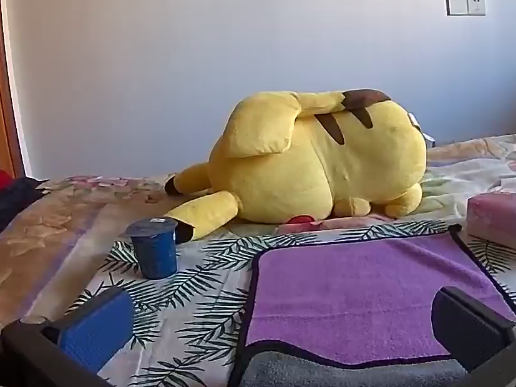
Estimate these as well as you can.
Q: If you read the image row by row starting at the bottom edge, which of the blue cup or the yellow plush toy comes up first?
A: the blue cup
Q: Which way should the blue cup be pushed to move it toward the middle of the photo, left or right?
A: right
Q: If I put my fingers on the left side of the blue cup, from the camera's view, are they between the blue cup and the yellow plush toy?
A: no
